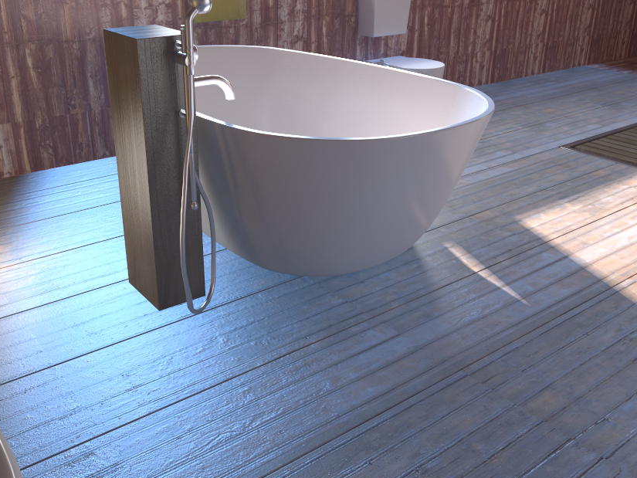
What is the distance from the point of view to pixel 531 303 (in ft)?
8.38

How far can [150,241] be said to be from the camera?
2.35 meters

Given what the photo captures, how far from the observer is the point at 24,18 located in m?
3.45

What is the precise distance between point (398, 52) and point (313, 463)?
399 cm

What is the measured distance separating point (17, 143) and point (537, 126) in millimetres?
3344

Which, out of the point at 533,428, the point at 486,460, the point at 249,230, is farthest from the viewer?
the point at 249,230

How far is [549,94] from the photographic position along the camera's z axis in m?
5.64

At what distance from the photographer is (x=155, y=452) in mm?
1798

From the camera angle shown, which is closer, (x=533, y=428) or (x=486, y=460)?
(x=486, y=460)

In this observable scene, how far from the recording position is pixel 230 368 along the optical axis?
7.02 ft

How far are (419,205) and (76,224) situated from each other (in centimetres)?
160

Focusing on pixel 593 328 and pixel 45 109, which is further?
pixel 45 109

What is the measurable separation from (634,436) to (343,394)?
797 mm

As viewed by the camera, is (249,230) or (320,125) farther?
(320,125)

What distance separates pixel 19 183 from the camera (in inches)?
141

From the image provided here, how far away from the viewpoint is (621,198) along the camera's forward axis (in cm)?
354

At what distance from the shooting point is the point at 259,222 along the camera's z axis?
2465 millimetres

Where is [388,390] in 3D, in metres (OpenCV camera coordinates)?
(0.21, 0.45, 2.06)

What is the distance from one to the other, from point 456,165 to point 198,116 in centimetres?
94

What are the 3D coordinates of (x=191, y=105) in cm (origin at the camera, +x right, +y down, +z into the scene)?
(-40, -42, 214)

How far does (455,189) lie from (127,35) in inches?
80.0

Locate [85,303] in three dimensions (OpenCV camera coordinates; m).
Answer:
(-0.85, 0.24, 2.47)

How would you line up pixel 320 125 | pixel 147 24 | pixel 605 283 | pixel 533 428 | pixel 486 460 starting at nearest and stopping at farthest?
pixel 486 460 < pixel 533 428 < pixel 605 283 < pixel 320 125 < pixel 147 24
